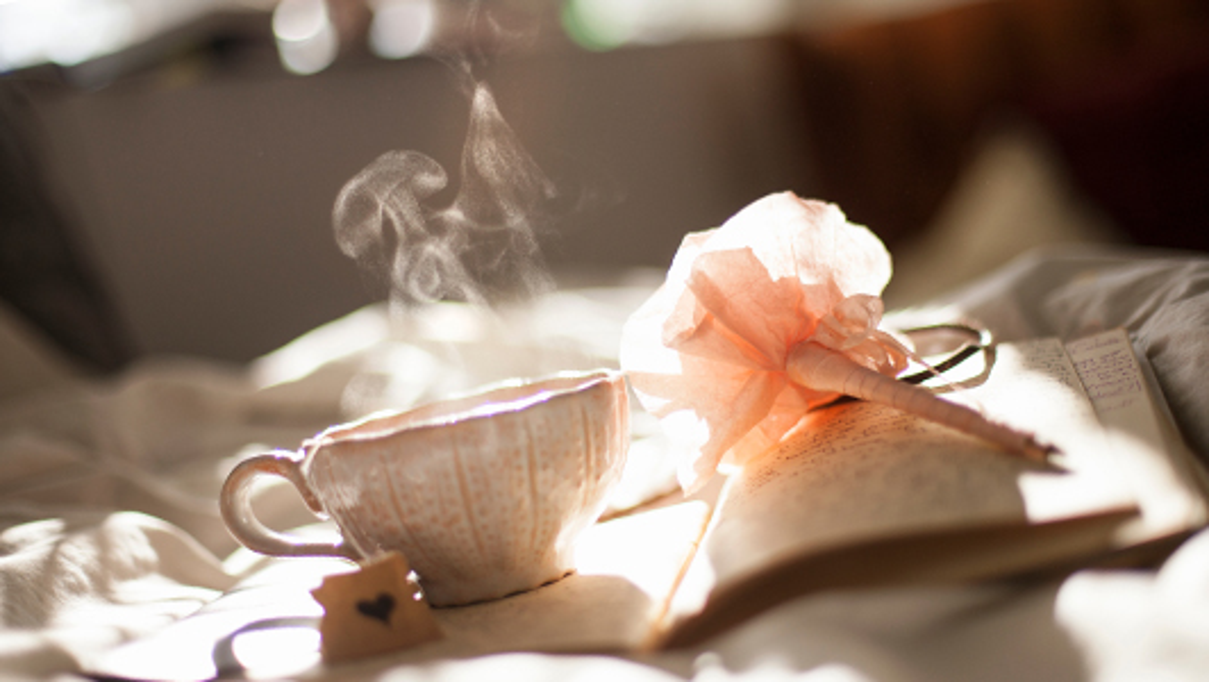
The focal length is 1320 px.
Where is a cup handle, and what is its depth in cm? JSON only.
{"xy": [255, 526], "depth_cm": 39.6}
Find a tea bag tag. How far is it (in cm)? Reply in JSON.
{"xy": [373, 612], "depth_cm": 34.2}
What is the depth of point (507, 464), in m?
0.367
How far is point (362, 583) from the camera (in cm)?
34.3
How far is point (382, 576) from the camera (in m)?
0.344
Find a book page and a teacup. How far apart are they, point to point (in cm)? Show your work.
Book page: pixel (919, 469), depth ≈ 34.7 cm
Teacup: pixel (457, 485), depth ≈ 36.6 cm
Offset in the image plane ≈ 12.4 cm
Depth offset = 36.6 − 34.7 = 1.9 cm
Total distance = √(offset in the image plane² + depth offset²) = √(12.4² + 1.9²) = 12.5 cm
